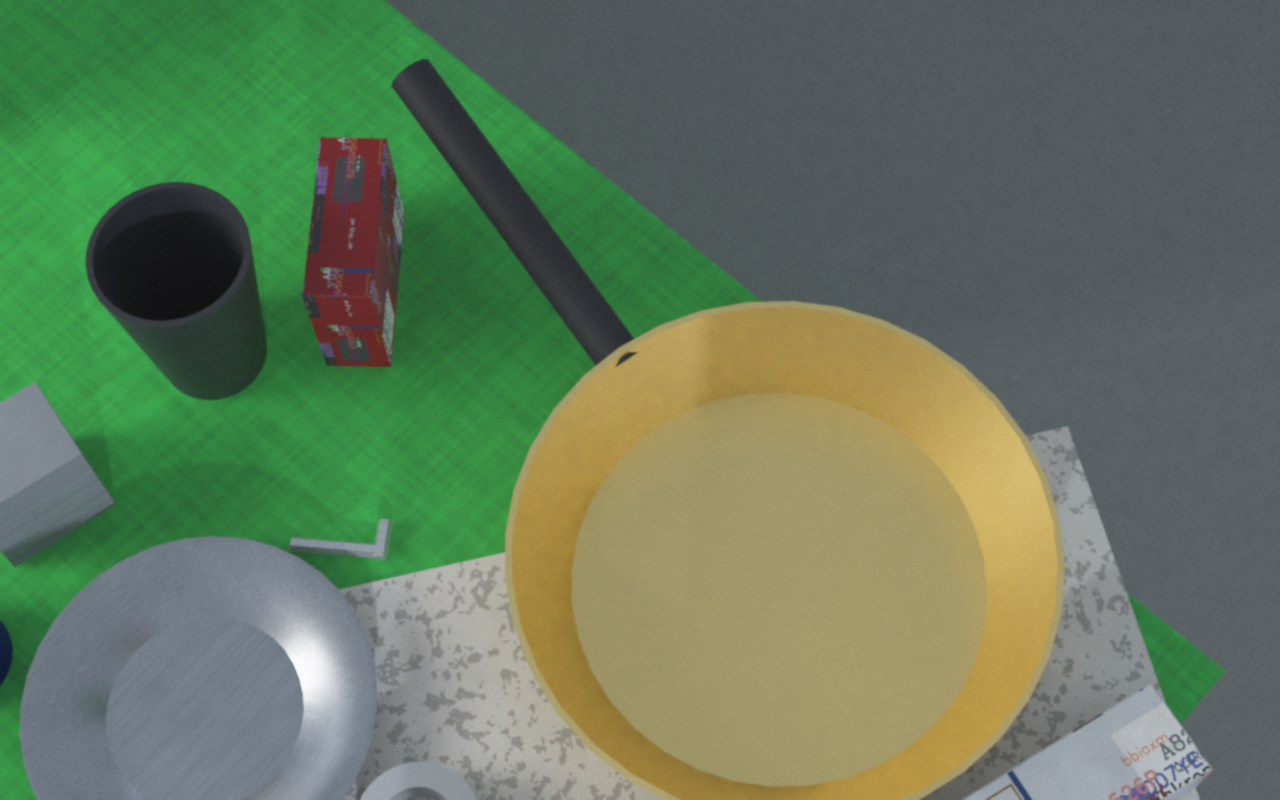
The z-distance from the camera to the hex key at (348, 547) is 0.91m.
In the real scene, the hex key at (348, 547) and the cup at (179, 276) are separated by 0.15m, point to point.
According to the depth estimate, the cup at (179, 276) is 0.94m from the camera.
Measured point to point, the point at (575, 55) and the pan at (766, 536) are 0.92m apart.
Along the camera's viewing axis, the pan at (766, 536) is 0.91m out.
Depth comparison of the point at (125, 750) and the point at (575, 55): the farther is the point at (575, 55).
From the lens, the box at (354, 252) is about 0.90m away.
